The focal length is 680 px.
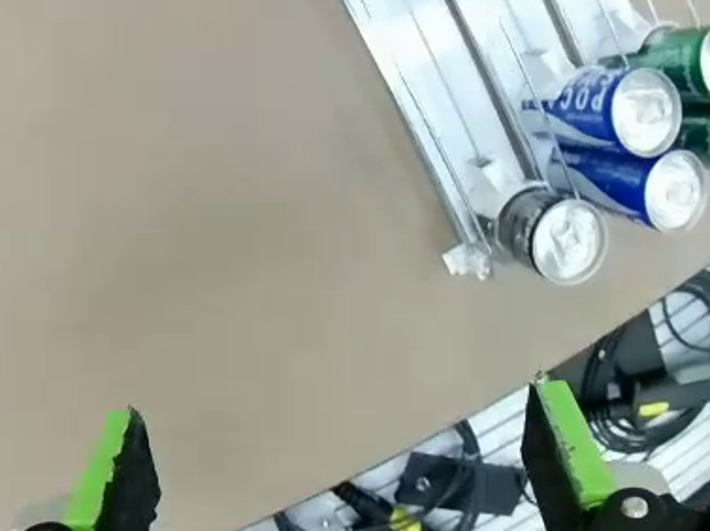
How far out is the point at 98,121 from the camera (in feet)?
1.468

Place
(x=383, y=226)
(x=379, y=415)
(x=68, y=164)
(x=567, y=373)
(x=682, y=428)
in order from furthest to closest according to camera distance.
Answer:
(x=682, y=428)
(x=567, y=373)
(x=379, y=415)
(x=383, y=226)
(x=68, y=164)

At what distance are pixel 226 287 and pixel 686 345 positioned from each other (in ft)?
1.907

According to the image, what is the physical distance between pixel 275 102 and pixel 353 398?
9.35 inches

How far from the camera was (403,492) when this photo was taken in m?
0.729

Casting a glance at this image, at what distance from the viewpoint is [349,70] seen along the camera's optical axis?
0.473 metres

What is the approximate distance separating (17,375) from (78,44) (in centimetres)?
25.7

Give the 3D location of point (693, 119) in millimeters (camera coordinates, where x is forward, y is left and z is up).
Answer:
(425, -236, 95)

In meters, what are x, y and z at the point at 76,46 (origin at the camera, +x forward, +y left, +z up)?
(0.431, 0.193, 0.152)

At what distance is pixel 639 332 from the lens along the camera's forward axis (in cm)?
74.2

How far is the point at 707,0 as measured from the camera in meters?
0.519

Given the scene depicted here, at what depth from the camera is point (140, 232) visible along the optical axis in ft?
1.552

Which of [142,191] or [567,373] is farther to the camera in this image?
[567,373]

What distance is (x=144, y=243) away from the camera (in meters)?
0.476

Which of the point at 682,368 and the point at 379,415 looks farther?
the point at 682,368

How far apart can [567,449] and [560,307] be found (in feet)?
1.520

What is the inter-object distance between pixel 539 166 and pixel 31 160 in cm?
37.7

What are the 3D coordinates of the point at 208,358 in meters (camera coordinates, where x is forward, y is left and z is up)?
(0.507, 0.110, -0.072)

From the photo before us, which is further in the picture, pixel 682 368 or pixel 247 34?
pixel 682 368

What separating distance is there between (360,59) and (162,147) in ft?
0.507

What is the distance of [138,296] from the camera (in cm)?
48.4

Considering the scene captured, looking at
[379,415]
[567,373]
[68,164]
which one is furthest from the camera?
[567,373]

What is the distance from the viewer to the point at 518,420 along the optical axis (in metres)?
0.751
